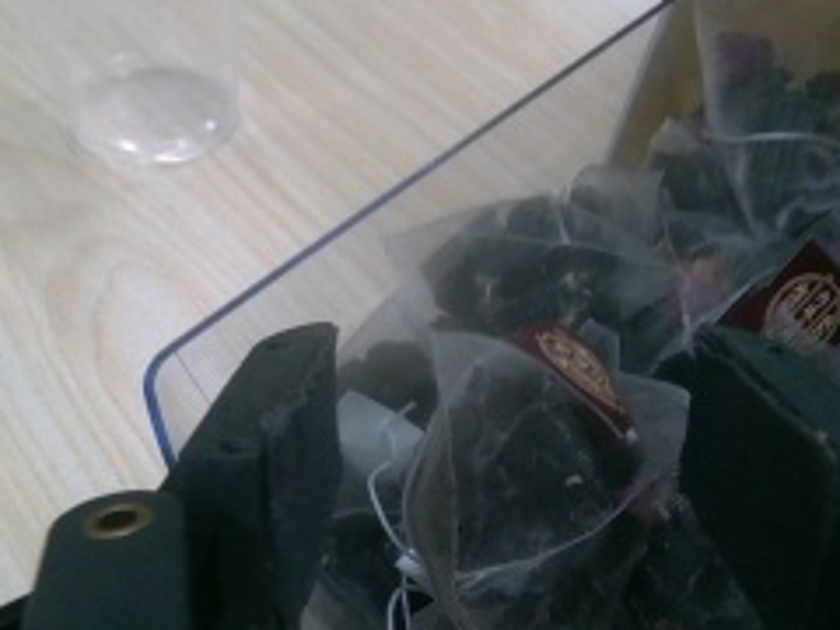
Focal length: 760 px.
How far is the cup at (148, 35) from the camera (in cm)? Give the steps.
Real size ≈ 6.5 cm
Edges: (33, 35), (236, 35)
Apparent size = 236 - 33 = 203 px
Distance from the camera = focal length · real size / apparent size = 760 · 6.5 / 203 = 24.3 cm
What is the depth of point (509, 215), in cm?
14.5
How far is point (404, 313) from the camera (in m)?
0.140
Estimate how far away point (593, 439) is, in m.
0.103
